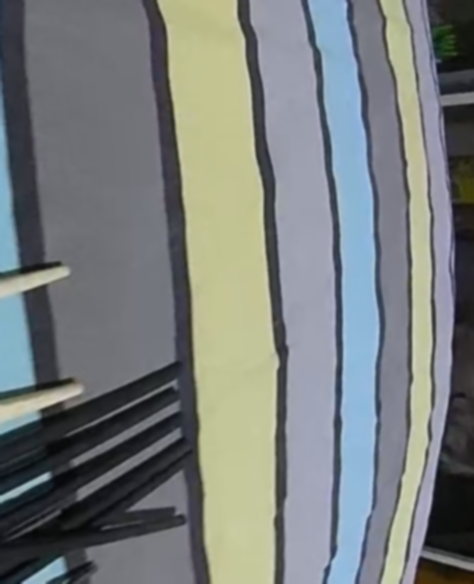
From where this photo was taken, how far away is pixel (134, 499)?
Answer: Approx. 0.166 m
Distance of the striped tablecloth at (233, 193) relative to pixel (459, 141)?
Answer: Approx. 1.222 m
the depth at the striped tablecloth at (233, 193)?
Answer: Approx. 0.194 m
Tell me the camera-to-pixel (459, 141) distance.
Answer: Approx. 1.234 m
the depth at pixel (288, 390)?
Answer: Approx. 0.230 m
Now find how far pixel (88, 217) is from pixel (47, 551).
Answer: Approx. 0.096 m
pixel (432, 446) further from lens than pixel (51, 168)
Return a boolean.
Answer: True
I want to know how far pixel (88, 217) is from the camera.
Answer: Approx. 0.146 m
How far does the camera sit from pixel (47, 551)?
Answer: Approx. 0.138 m
